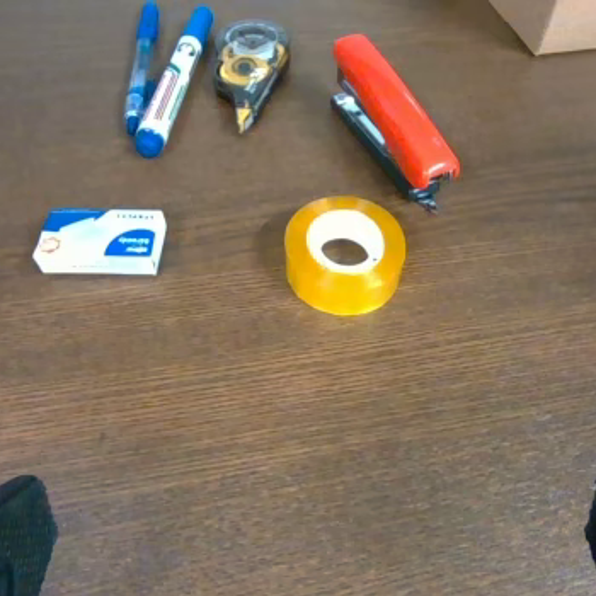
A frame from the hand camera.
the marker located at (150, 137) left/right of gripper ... left
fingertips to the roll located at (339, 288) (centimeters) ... 15
